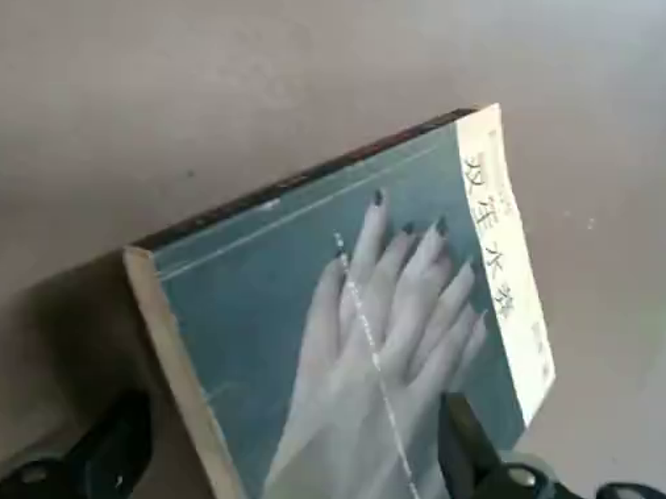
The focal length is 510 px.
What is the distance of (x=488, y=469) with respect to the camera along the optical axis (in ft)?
0.346

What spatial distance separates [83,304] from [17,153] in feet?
0.144

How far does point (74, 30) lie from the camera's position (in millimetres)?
139

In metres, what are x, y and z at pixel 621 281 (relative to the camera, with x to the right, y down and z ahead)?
(0.247, 0.027, 0.439)

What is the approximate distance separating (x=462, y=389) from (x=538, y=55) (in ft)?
0.761

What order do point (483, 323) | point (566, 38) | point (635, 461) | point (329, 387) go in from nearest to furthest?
point (329, 387), point (483, 323), point (566, 38), point (635, 461)

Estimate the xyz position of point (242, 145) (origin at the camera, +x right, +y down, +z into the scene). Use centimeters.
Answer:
(-3.2, -3.7, 17.8)

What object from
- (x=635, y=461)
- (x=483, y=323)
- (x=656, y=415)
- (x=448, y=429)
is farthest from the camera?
(x=656, y=415)

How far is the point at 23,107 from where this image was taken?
131mm

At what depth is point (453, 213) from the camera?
23.0cm

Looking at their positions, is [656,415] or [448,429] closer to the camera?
[448,429]

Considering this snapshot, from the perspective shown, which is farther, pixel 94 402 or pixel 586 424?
pixel 586 424

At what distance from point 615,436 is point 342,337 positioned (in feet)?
1.205

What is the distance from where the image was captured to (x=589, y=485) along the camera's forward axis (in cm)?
38.8

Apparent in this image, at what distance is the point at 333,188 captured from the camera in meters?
0.168

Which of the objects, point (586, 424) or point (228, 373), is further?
point (586, 424)

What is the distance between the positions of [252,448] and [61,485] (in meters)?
0.052

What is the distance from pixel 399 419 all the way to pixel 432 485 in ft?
0.118

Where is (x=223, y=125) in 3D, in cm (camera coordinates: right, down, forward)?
(-3.7, -4.2, 17.2)

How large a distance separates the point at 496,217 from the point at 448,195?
0.048 m

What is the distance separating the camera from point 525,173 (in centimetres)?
32.1

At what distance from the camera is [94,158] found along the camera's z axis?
14.3 cm

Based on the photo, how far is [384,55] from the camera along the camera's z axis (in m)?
0.229
